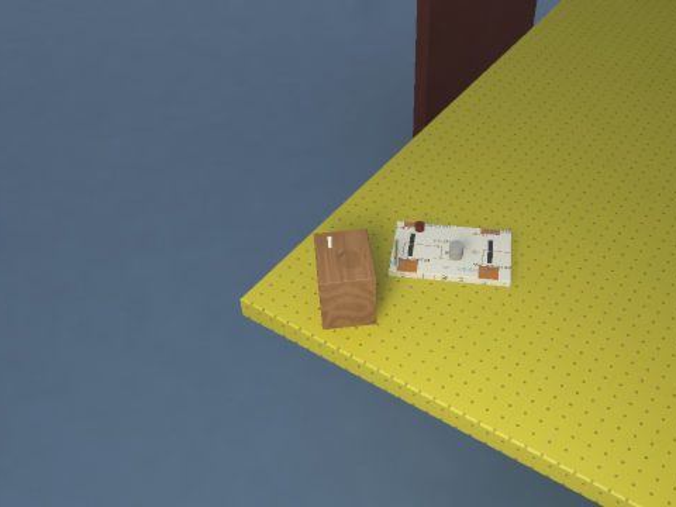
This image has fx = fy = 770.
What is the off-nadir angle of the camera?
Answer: 46 deg
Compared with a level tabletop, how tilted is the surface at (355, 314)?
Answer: 90 deg
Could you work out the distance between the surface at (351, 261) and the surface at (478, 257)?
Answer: 0.173 meters
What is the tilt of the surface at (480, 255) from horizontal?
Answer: 3 deg
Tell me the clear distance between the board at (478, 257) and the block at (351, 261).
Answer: 0.024 meters
